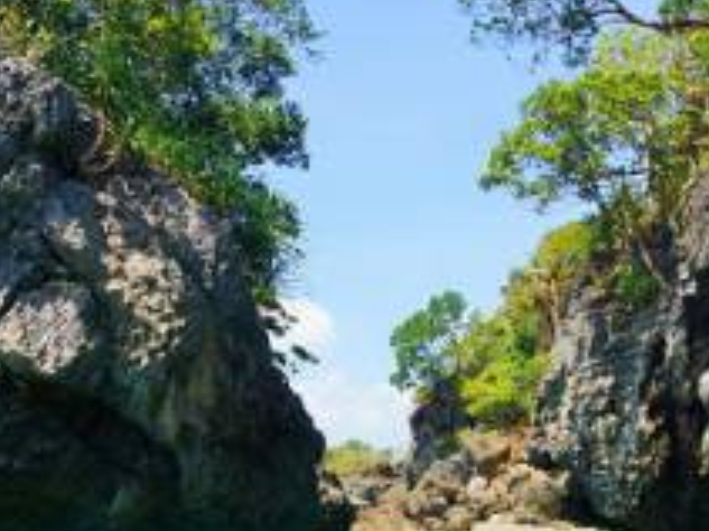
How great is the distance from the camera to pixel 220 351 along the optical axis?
2413 cm

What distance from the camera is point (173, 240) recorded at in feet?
79.6

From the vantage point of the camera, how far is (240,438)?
24626mm

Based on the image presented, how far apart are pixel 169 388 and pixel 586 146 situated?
15591 mm

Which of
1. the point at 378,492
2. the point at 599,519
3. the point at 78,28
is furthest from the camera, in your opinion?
the point at 378,492

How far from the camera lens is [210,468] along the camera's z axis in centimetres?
2384

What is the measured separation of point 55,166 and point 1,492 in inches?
231

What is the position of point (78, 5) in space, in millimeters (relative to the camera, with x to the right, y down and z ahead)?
(-5672, -5386, 28364)

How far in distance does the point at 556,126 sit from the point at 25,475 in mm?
17864

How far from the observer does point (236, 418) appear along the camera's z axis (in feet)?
80.4

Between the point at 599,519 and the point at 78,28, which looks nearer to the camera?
the point at 78,28

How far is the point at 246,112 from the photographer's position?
32.1 meters

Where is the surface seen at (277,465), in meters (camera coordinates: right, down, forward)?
(-1.52, 4.00, 25.71)

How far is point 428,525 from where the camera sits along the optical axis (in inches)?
2329

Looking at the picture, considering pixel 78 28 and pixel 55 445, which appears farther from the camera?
pixel 78 28

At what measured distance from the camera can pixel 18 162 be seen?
23.6 m

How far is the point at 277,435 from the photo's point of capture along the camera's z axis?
25.8 m

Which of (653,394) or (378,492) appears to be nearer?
(653,394)

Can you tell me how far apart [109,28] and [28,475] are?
10.1 m

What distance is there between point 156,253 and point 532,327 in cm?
4161

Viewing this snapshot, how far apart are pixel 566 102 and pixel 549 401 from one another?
8.50 meters

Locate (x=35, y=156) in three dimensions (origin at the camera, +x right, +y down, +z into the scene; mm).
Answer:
(-5544, -1867, 23695)

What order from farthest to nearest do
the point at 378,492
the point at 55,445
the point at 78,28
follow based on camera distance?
the point at 378,492, the point at 78,28, the point at 55,445
